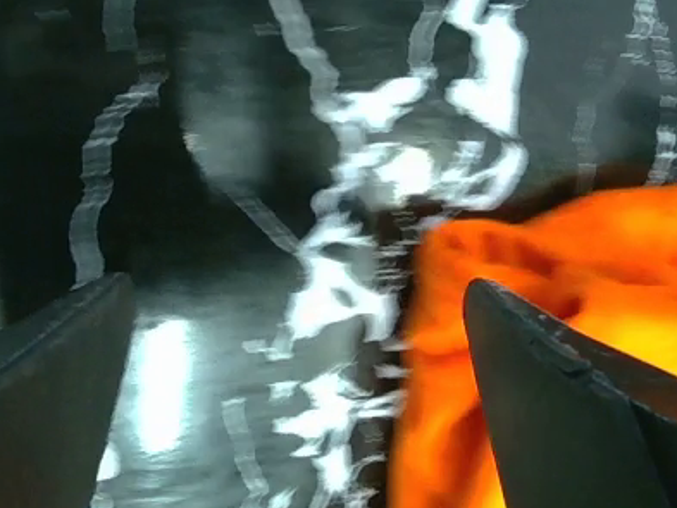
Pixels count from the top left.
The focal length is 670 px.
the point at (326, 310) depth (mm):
172
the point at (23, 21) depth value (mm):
125
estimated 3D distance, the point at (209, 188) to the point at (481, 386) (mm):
73
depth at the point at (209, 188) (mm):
150
